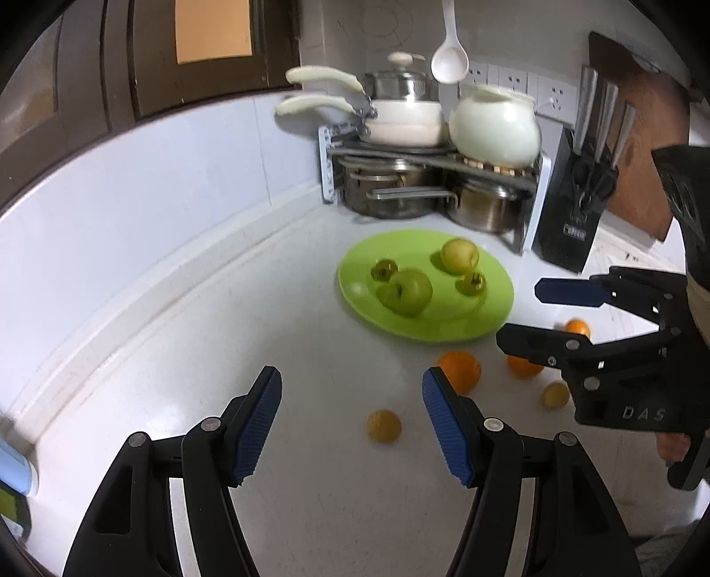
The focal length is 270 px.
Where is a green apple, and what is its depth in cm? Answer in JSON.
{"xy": [406, 291], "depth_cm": 26.6}
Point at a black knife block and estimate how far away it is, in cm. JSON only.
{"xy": [573, 209], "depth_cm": 30.2}
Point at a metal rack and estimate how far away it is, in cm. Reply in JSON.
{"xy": [426, 160], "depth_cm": 37.4}
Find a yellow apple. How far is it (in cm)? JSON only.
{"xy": [460, 255], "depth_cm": 31.7}
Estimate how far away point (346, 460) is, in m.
0.186
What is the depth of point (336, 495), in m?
0.164
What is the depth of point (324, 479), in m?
0.174
